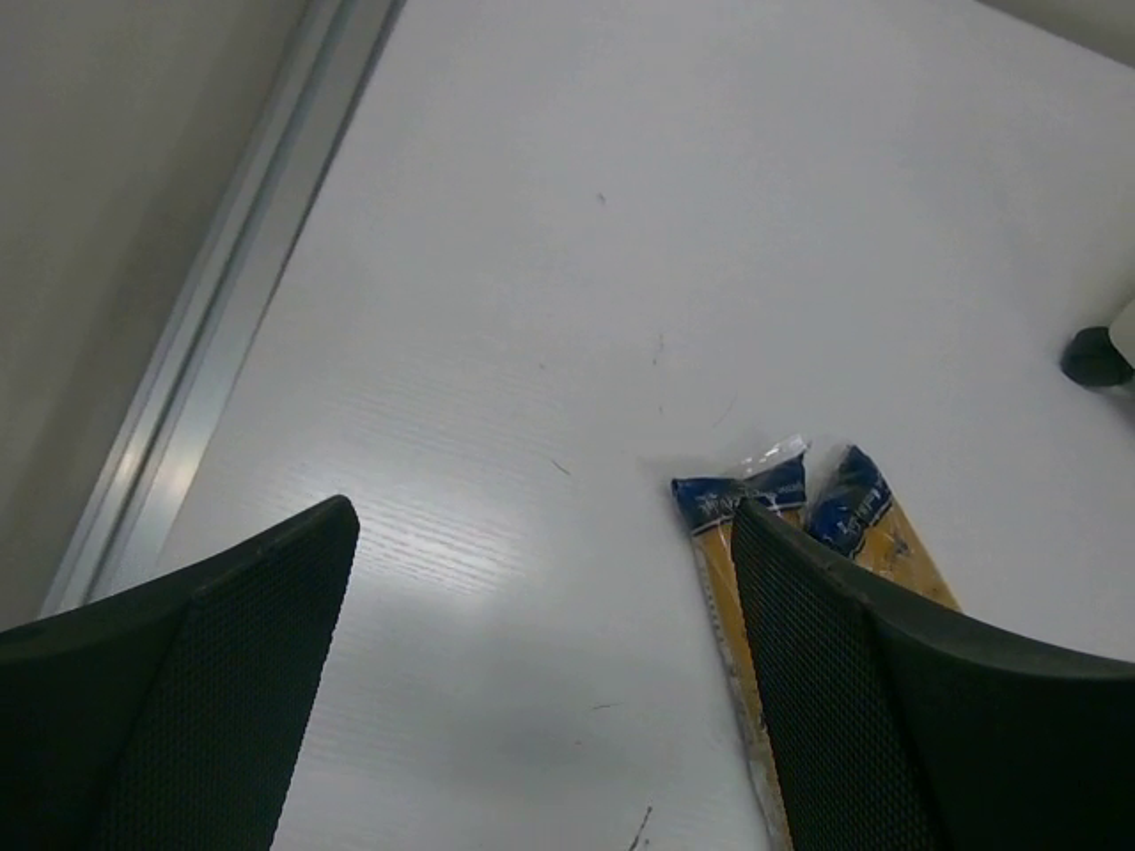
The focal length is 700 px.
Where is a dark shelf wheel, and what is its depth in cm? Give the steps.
Location: (1093, 362)
Opposite edges: (1075, 336), (1108, 385)
Size in the image = √((1108 - 1075)² + (385 - 336)²) = 59 px
Physical size ≈ 3.7 cm
Distance from the camera = focal length × physical size / size in the image = 700 × 3.7 / 59 = 43.9 cm
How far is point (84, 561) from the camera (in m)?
0.34
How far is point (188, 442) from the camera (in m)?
0.36
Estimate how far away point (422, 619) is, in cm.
35.3
